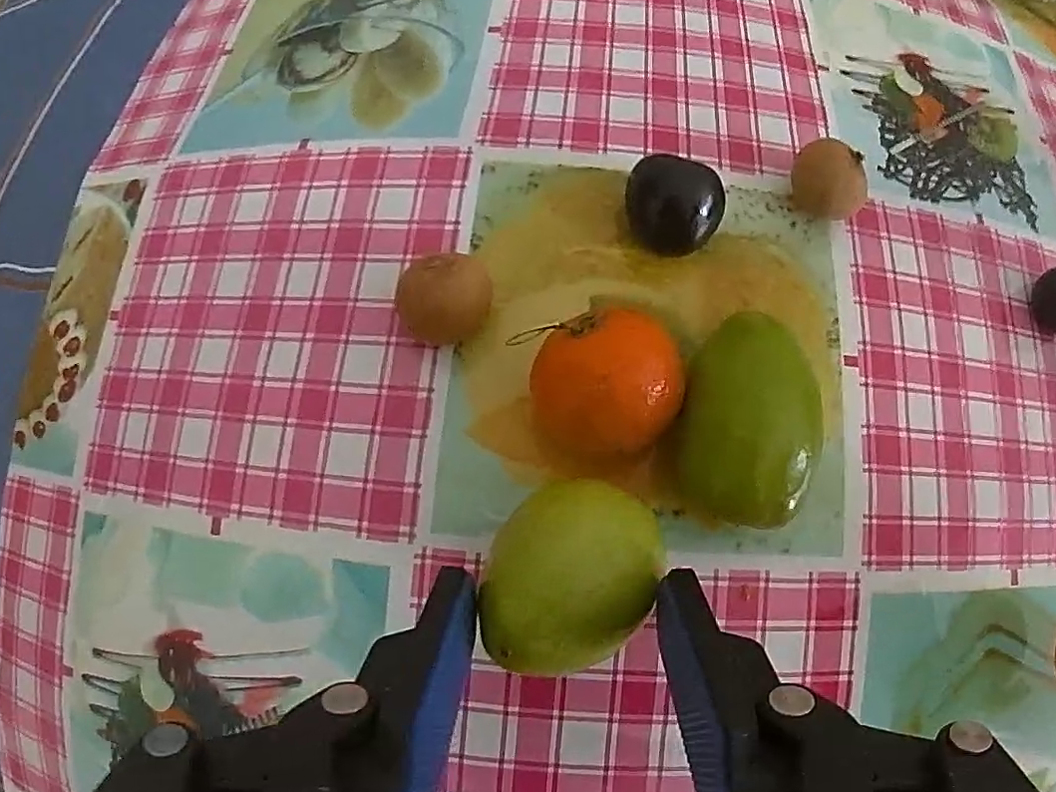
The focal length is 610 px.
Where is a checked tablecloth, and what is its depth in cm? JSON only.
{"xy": [290, 277], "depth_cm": 17.4}
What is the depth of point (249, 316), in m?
0.17
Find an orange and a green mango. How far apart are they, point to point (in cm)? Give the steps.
Orange: pixel (608, 377), depth ≈ 13.3 cm
Green mango: pixel (570, 577), depth ≈ 10.8 cm
Gap across the image ≈ 3.9 cm
Depth gap = 13.3 − 10.8 = 2.5 cm
Straight-line distance = √(gap across the image² + depth gap²) = √(3.9² + 2.5²) = 4.6 cm
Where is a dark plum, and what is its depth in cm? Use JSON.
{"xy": [673, 204], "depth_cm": 15.7}
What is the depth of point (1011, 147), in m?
0.19
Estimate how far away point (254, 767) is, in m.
0.07
